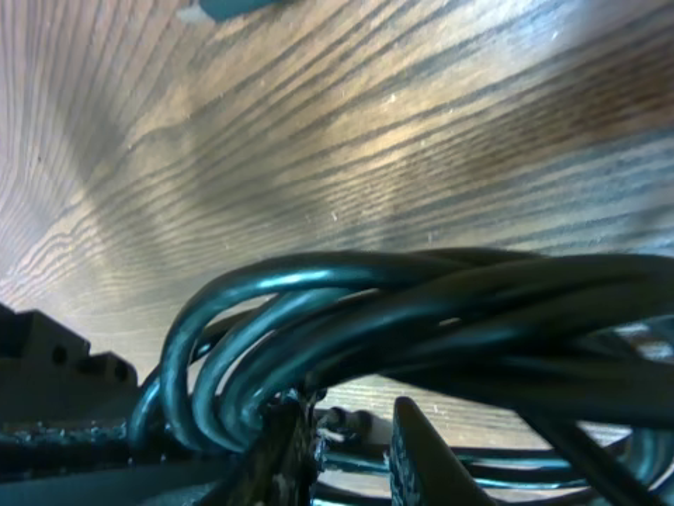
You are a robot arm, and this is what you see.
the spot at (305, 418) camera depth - 8.5 centimeters
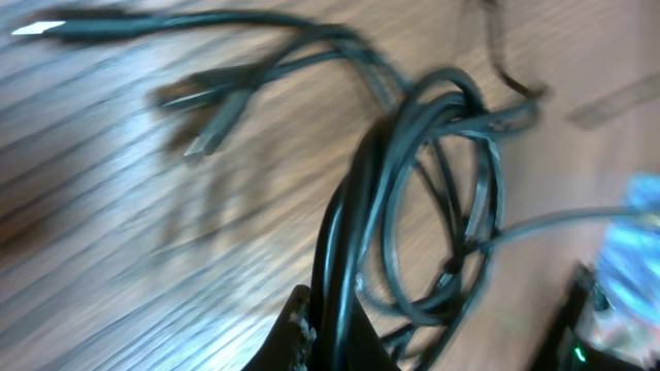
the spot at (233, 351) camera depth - 14.4 centimeters
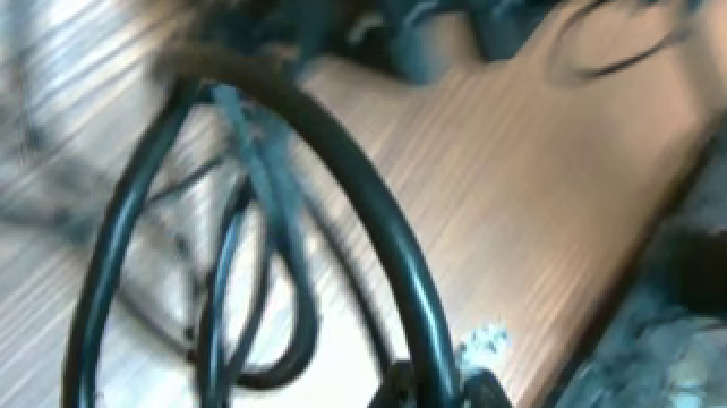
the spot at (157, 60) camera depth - 36.6 centimeters
